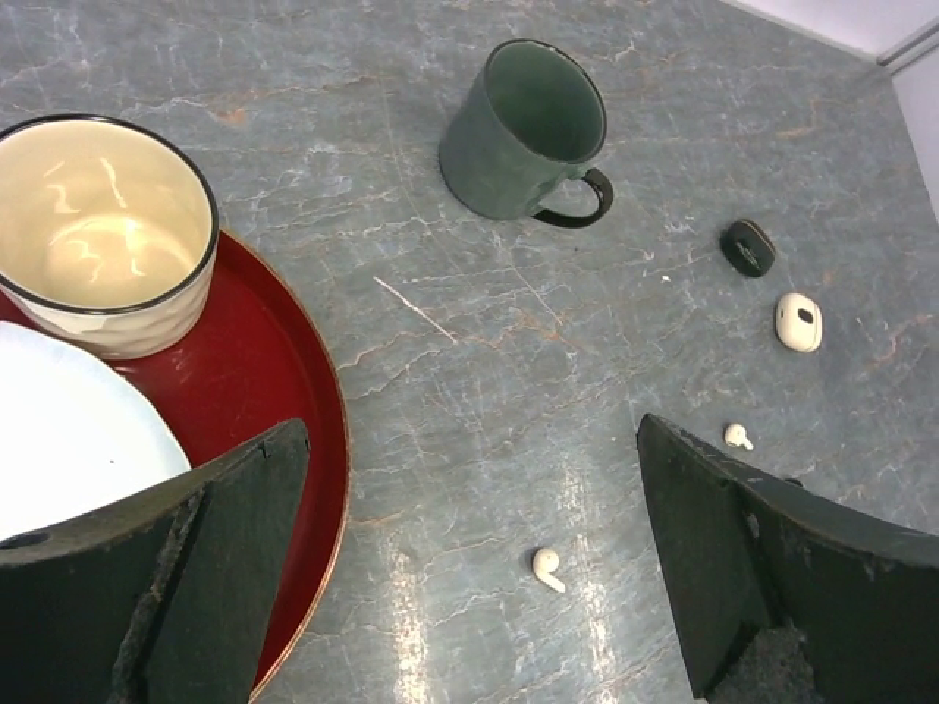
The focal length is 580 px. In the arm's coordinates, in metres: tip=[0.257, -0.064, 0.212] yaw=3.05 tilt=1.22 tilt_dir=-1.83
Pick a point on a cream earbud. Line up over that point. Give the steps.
Cream earbud: pixel (546, 561)
Where the gripper would land: (336, 484)
Gap right in the picture ≈ 0.139 m
Gap up in the picture ≈ -0.042 m
Picture right, in the arm's axes = (cos(yaw), sin(yaw)) = (cos(3.05), sin(3.05)) = (-0.996, 0.091)
Picture up, in the arm's axes = (-sin(yaw), cos(yaw)) = (-0.091, -0.996)
Move = gap right × picture right + gap up × picture up = 0.139 × (-0.996, 0.091) + (-0.042) × (-0.091, -0.996) = (-0.135, 0.054) m
New position = tip + move = (0.257, -0.064) + (-0.135, 0.054) = (0.122, -0.010) m
Distance to move = √((-0.135)² + 0.054²) = 0.145 m
Lined up before the move (within 0.02 m)? 0.145 ≥ 0.02, so no
